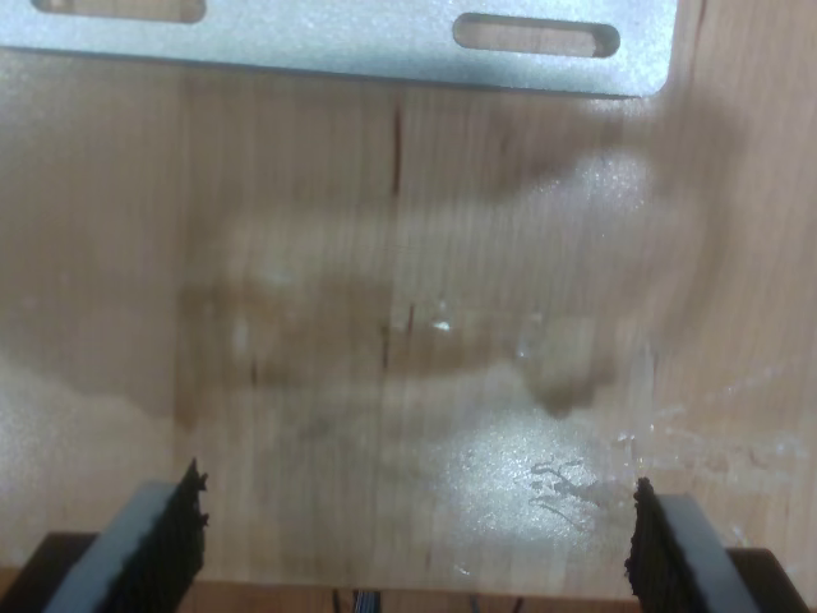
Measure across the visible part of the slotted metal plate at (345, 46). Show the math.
Real size: about 12.3 cm
Edges: (15, 47), (670, 47)
Size in the image = 670 - 15 = 655 px
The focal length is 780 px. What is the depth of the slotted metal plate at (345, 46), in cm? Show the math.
Depth = focal length * real size / size in the image = 780 * 12.3 / 655 = 14.6 cm
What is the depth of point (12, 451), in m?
0.168
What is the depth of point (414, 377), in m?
0.168
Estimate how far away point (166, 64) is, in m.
0.150
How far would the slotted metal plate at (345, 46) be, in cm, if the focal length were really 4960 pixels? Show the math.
Depth = focal length * real size / size in the image = 4960 * 12.3 / 655 = 93.1 cm
